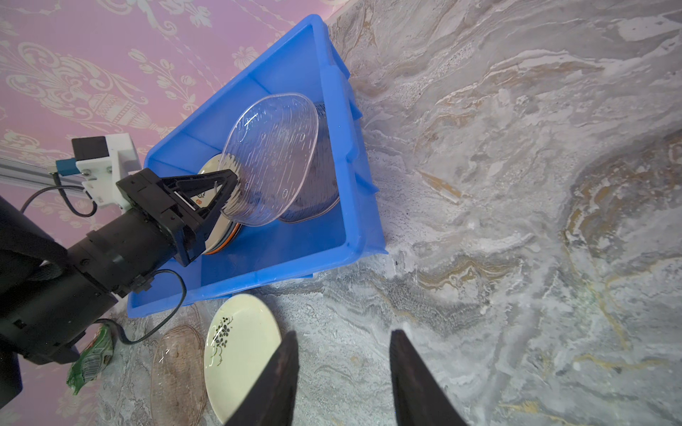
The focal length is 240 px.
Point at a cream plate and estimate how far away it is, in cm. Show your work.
Location: (242, 339)
Endpoints: (207, 392), (263, 303)
Apparent size = sqrt((263 - 207)^2 + (392 - 303)^2) = 105 px
True size: about 14.9 cm
Distance = focal length * true size / apparent size = 240 * 14.9 / 105 = 34.1 cm
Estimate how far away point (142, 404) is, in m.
0.431
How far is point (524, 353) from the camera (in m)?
0.189
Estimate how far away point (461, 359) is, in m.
0.208
